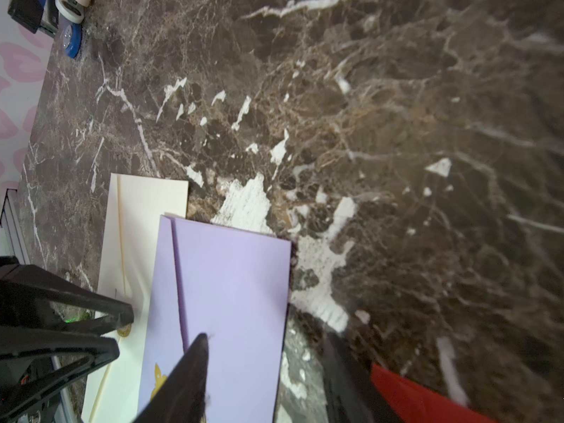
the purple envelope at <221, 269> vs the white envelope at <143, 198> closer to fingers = the purple envelope
